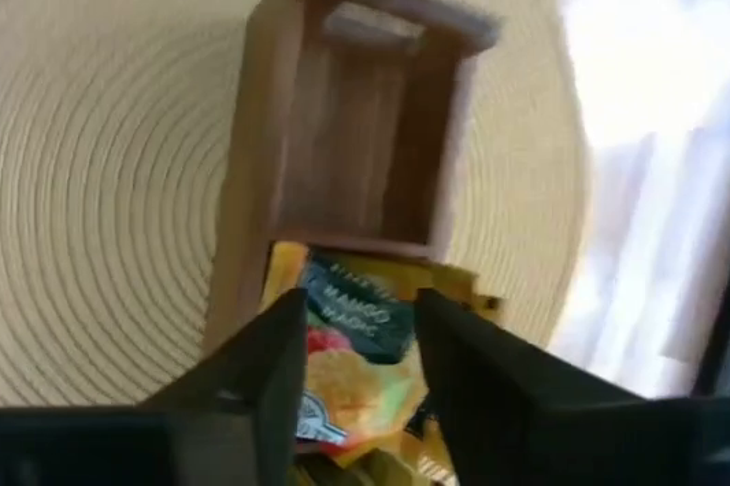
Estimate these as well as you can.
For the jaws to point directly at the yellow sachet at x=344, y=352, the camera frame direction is down.
